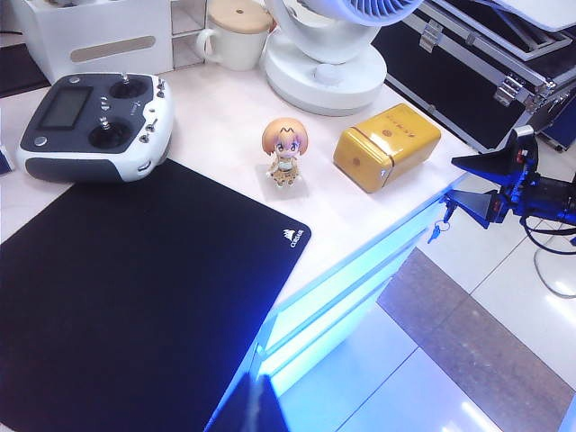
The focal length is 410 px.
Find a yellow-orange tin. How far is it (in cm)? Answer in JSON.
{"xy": [387, 146], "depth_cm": 54.4}
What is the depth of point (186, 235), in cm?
46.4
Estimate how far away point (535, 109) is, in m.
1.530
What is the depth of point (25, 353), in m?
0.356
